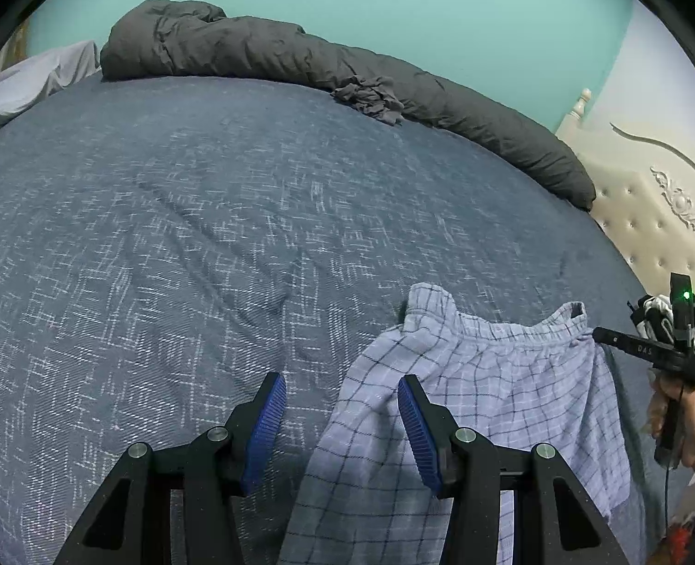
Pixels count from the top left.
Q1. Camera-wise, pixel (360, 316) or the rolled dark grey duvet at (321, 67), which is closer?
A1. pixel (360, 316)

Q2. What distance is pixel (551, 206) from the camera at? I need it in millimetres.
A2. 686

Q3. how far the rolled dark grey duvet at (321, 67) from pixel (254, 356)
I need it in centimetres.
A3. 68.4

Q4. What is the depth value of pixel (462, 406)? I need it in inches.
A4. 5.9

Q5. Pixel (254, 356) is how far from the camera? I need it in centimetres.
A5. 13.6

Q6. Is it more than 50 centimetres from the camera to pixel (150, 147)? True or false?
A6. false

